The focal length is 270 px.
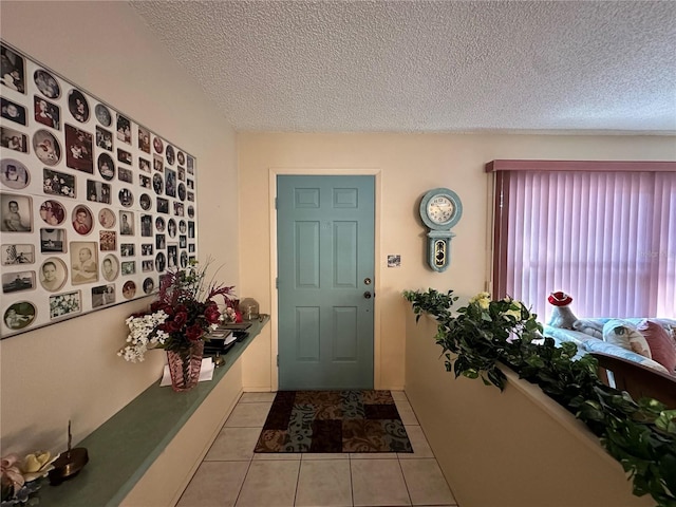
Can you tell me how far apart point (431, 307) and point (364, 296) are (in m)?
0.66

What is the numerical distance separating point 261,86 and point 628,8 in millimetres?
1801

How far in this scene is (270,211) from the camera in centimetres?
241

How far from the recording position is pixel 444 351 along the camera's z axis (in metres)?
1.48

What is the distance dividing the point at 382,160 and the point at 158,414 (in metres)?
2.30

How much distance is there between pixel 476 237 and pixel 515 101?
1104 mm

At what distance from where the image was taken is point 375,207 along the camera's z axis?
2422mm

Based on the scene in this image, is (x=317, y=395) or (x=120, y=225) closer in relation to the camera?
(x=120, y=225)

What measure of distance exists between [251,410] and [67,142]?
7.11 feet

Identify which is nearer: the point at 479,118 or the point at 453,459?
the point at 453,459

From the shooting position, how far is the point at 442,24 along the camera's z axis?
120cm

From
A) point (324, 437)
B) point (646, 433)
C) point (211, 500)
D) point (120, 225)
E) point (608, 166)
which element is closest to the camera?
point (646, 433)

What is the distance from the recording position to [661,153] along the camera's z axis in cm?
241

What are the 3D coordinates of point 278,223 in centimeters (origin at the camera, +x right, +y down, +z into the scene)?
(-54, -27, 243)

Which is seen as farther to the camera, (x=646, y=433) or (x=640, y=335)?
(x=640, y=335)

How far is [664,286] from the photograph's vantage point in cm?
244

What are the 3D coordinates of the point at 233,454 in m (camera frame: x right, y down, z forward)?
(-0.68, 1.32, 1.75)

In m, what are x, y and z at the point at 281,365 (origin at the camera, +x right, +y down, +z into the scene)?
(-0.53, 1.05, 2.49)

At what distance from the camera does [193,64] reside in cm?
147

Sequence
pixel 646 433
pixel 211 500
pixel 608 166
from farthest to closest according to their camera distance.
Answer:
pixel 608 166 → pixel 211 500 → pixel 646 433

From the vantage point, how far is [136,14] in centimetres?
114

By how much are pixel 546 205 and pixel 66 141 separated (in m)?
3.17

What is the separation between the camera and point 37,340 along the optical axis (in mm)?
743
